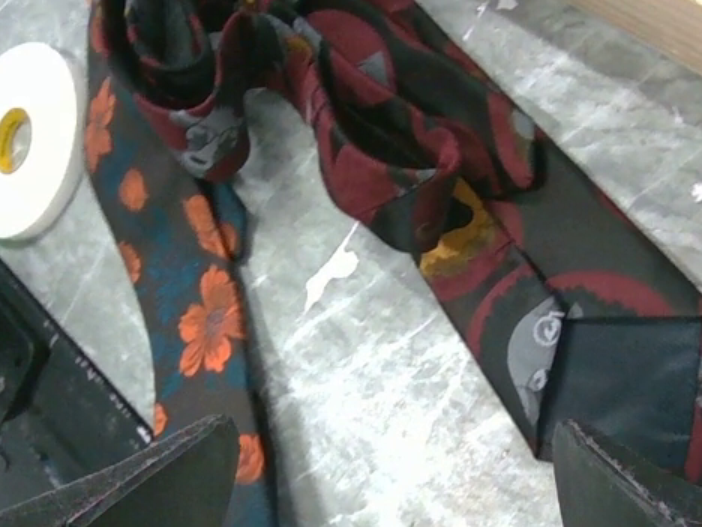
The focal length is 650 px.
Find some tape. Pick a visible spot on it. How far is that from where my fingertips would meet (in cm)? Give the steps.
Where the fingertips would meet: pixel (394, 431), depth ~ 14.9 cm
Tape: pixel (17, 183), depth ~ 39.0 cm
Forward = object depth - fingertip depth = 39.0 - 14.9 = 24.1 cm
Right of the fingertips ~ -23.8 cm
Down from the fingertips ~ -11.9 cm
Total distance = sqrt(forward**2 + right**2 + down**2) = sqrt(24.1**2 + (-23.8)**2 + (-11.9)**2) = 35.9 cm
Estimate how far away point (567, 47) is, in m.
0.247
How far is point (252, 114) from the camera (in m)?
0.318
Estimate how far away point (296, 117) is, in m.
0.306
